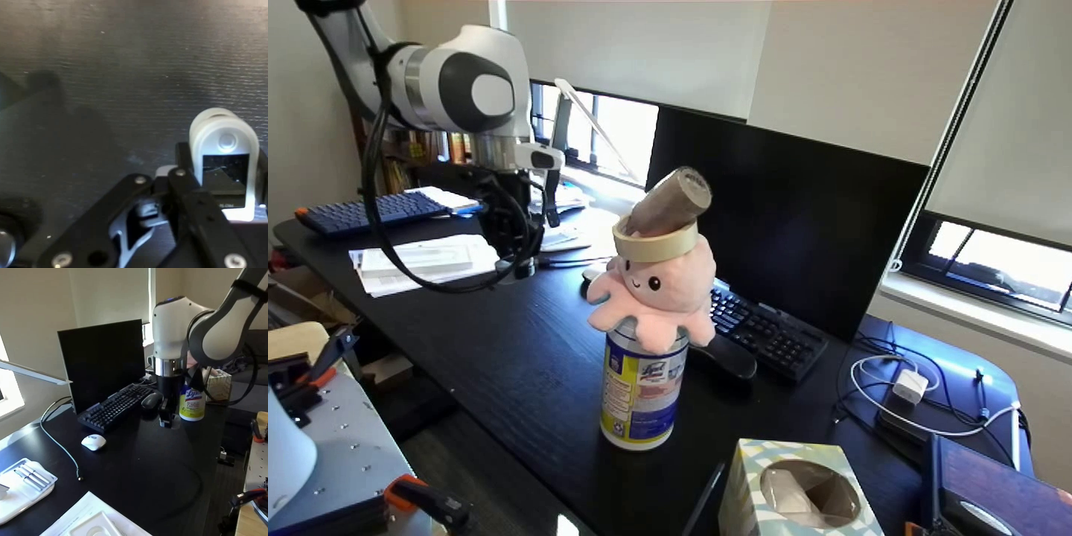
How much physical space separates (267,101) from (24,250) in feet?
1.226

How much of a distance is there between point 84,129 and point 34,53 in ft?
0.306

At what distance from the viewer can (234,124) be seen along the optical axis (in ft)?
0.452

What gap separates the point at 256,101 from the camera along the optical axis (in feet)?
0.893

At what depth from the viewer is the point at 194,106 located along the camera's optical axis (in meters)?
0.286

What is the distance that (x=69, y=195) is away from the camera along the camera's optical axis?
1.168 feet

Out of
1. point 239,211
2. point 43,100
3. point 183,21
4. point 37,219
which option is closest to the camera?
point 239,211

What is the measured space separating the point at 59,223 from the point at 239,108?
10.66 inches

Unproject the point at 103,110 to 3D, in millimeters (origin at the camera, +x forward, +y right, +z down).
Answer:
(307, -33, -26)

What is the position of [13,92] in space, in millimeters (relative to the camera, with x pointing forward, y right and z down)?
(318, -130, -45)

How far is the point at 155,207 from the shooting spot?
11.7cm

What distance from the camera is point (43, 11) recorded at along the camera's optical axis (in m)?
0.281

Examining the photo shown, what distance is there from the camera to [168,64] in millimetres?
276

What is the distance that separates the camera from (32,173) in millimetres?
353

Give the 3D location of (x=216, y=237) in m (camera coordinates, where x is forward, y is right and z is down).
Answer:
(0.076, 0.023, 0.030)

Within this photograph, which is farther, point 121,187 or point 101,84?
point 101,84

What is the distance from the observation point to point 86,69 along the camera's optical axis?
29.4 centimetres

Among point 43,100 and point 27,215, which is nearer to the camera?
point 43,100

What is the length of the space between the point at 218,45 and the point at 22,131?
23.8cm

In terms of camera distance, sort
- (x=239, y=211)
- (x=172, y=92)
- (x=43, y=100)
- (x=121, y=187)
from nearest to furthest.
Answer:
(x=121, y=187), (x=239, y=211), (x=172, y=92), (x=43, y=100)

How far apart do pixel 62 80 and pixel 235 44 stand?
0.182m

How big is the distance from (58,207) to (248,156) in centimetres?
28.7
